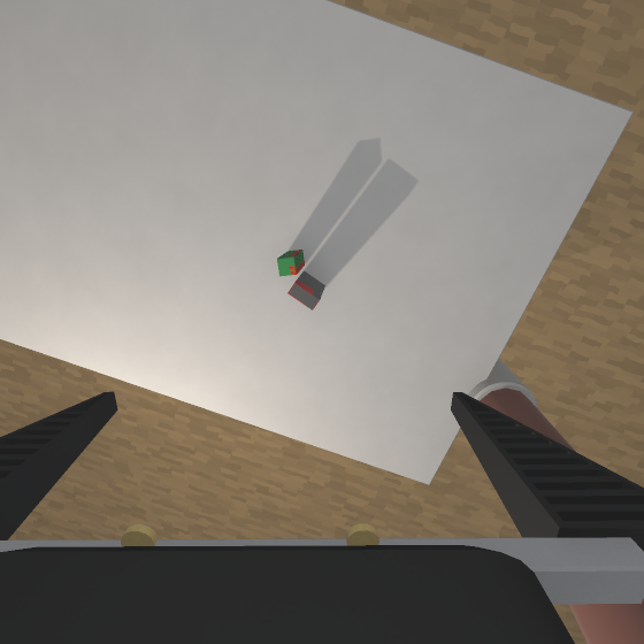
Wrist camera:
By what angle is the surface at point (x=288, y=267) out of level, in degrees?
Roughly 0 degrees
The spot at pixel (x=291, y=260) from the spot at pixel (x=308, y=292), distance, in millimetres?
Roughly 40 millimeters
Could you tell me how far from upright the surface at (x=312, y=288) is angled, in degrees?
Roughly 1 degree
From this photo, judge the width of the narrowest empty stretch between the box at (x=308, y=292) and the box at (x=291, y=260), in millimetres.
Roughly 7 millimeters
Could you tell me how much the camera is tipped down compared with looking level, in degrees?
Roughly 71 degrees
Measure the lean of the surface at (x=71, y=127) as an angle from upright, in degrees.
Roughly 90 degrees
